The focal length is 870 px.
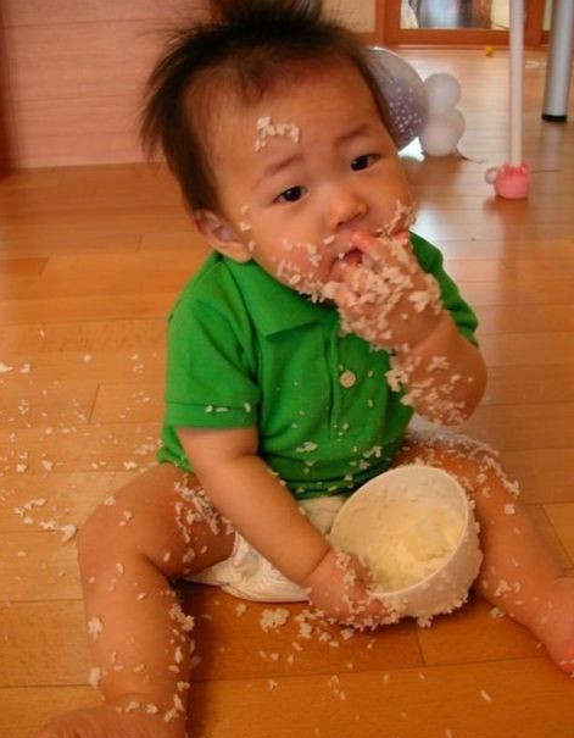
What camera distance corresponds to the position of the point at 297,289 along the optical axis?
66 centimetres

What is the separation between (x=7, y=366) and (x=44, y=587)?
17.1 inches

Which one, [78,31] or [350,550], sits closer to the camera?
[350,550]

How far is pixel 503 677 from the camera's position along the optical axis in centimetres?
65

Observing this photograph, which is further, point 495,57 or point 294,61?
point 495,57

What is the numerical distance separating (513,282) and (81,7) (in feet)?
4.09

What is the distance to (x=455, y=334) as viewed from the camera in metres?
0.66

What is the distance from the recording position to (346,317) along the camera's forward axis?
24.5 inches

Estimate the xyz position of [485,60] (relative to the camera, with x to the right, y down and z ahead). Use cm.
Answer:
(80, -124, 352)

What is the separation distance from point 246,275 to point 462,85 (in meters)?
2.49

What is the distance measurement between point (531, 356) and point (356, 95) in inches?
22.2

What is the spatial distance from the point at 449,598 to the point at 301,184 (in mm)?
329

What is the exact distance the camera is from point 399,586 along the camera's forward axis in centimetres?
71

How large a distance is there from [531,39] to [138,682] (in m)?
3.95

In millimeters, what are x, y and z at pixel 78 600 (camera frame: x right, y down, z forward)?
(-175, 195, 736)

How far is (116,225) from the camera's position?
5.43 feet

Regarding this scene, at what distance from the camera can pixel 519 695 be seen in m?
0.63

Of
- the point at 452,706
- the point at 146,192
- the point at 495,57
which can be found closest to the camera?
the point at 452,706

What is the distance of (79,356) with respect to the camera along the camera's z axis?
113 cm

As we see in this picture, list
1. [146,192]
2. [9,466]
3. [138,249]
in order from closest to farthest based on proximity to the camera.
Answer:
[9,466]
[138,249]
[146,192]

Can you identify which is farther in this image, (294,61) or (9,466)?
(9,466)

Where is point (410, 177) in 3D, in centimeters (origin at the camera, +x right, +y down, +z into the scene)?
(27, -42, 190)

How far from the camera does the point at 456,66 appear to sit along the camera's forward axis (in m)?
3.35
